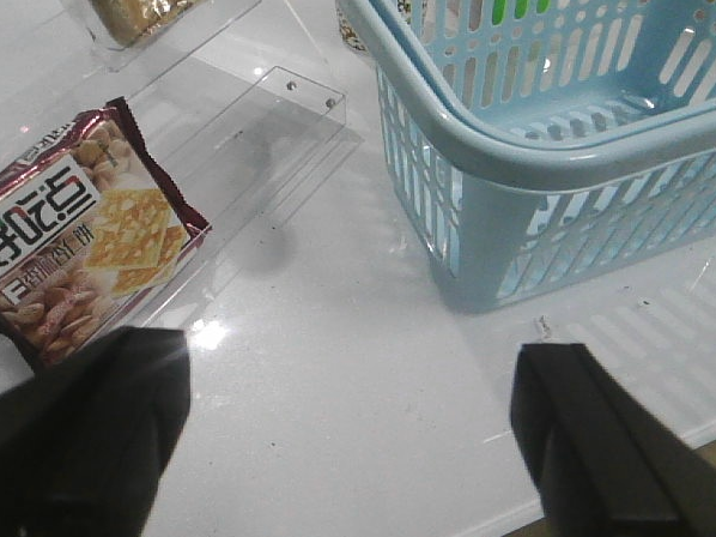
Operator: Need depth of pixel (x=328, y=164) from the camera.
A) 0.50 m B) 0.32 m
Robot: A) 0.50 m
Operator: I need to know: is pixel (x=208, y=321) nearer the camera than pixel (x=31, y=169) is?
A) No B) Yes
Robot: A) No
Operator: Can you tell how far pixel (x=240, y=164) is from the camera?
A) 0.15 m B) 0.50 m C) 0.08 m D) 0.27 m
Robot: B) 0.50 m
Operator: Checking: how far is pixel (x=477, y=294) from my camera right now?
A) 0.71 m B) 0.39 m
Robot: B) 0.39 m
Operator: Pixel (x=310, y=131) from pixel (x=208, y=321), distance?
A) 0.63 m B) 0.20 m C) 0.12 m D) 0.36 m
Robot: B) 0.20 m
